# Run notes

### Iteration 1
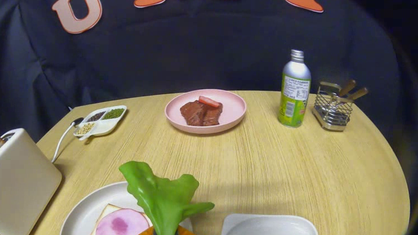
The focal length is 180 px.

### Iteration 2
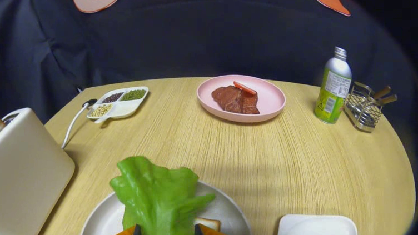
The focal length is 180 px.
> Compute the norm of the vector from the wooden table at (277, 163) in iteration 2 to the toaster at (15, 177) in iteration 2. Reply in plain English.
~38.5 centimeters
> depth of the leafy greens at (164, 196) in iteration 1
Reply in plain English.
Roughly 13.6 centimeters.
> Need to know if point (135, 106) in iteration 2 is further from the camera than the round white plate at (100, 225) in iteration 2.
yes
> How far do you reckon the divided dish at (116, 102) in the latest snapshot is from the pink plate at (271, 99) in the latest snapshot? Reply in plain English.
39.0 centimeters
